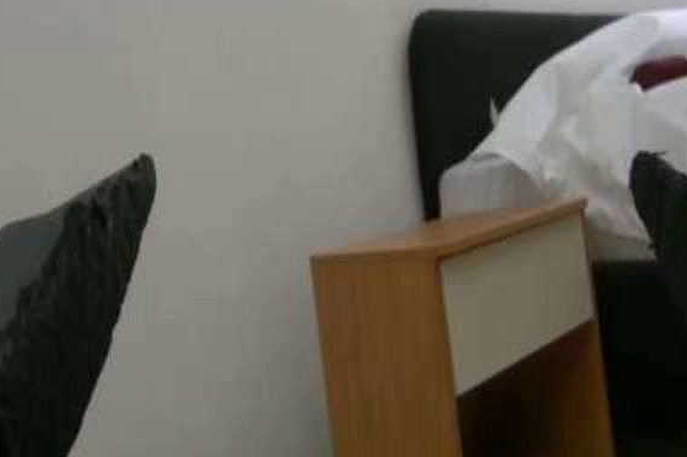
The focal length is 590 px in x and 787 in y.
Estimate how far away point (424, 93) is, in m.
1.461
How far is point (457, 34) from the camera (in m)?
1.517
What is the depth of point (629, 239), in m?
0.995
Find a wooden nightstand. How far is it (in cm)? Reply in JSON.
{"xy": [457, 321], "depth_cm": 79.2}
